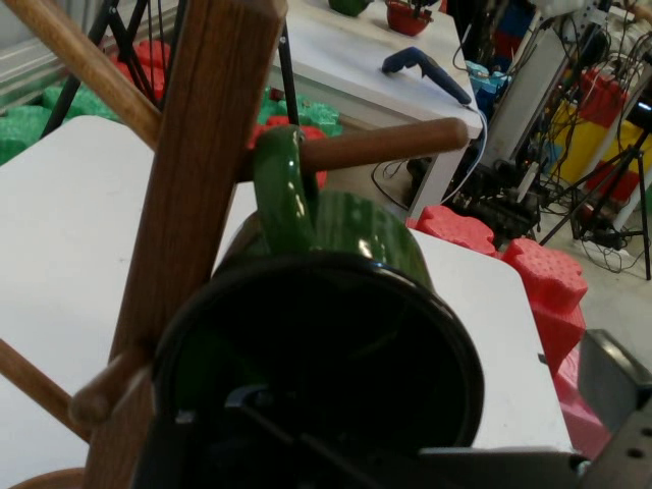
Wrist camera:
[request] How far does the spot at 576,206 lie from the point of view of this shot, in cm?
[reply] 250.4 cm from the camera.
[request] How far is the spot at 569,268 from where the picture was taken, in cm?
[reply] I'd estimate 98.5 cm.
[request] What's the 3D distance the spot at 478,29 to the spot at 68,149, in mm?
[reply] The distance is about 3141 mm.
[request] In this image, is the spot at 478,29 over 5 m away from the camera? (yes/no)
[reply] no
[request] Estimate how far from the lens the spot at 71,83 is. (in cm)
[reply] I'd say 76.3 cm.
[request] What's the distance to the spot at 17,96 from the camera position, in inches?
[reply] About 32.7 in.
